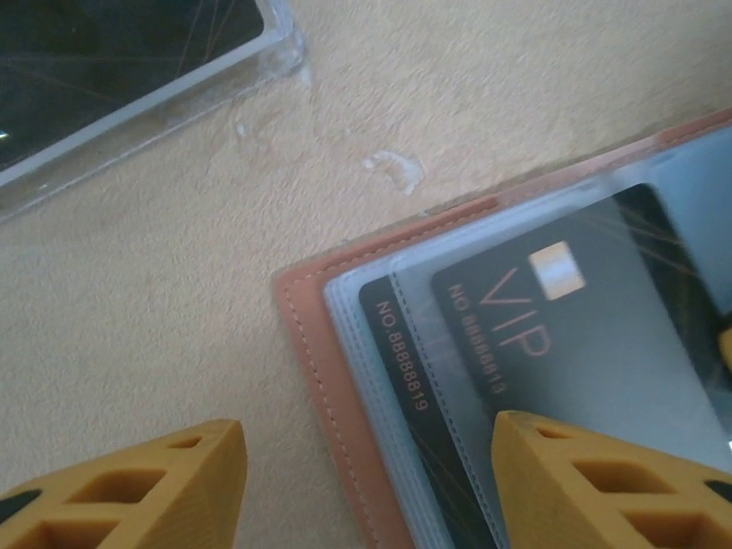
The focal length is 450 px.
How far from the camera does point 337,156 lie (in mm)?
113

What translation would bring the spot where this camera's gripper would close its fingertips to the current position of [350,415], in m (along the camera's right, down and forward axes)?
(-0.003, 0.000, 0.013)

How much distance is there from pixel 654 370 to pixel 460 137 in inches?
2.75

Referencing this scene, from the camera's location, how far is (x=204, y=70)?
0.350 ft

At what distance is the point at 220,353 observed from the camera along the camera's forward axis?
0.356 ft

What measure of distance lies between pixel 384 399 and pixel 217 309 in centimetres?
4.6

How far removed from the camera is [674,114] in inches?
4.50

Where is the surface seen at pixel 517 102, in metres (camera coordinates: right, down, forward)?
(0.040, -0.044, 0.114)

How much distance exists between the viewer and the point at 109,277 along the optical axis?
110 mm

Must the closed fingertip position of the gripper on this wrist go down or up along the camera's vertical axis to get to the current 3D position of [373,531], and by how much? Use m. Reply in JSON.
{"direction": "down", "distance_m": 0.027}

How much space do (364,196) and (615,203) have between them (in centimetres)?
5.8

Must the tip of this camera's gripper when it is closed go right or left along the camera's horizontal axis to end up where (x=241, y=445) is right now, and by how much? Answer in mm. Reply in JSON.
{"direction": "left", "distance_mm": 26}

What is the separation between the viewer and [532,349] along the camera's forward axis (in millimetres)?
96

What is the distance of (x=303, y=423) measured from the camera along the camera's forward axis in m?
0.108

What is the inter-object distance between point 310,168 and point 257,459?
0.237 feet

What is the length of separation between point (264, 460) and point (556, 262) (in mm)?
82

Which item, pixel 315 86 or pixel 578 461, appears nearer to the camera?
pixel 578 461

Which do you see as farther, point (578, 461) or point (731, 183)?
point (731, 183)

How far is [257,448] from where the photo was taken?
4.21 inches

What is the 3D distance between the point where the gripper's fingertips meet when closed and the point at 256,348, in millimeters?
34

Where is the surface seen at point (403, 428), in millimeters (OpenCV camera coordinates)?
(9, 34, 97)

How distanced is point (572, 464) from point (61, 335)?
11.5cm

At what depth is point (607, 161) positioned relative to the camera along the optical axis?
0.113 m

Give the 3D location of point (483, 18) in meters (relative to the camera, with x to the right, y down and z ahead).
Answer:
(0.032, -0.066, 0.116)
